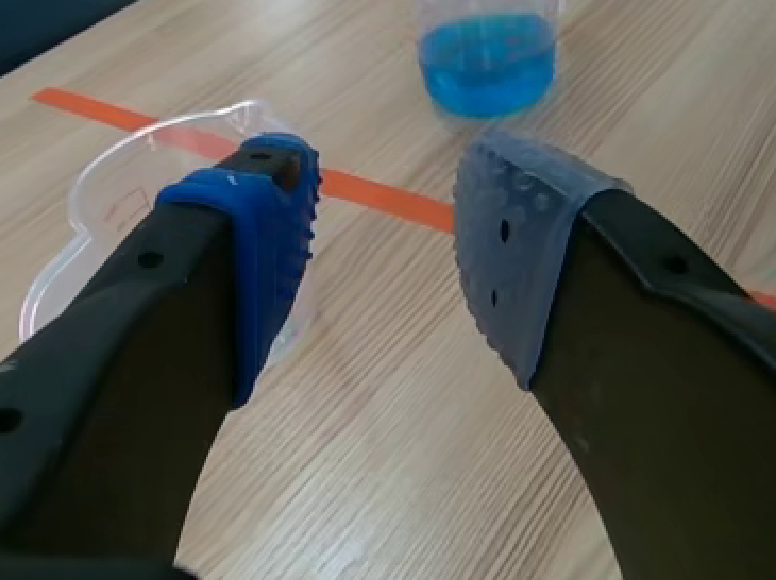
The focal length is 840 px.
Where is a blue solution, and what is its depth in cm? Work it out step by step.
Pixel: (485, 66)
Edges: (419, 64), (553, 64)
Span in pixels = 553 − 419 = 134 px
True span ≈ 7.5 cm
Distance from the camera = focal length × true span / span in pixels = 840 × 7.5 / 134 = 47.0 cm
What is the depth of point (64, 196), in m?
0.506
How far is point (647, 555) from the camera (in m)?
0.106
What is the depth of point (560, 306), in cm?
12.1
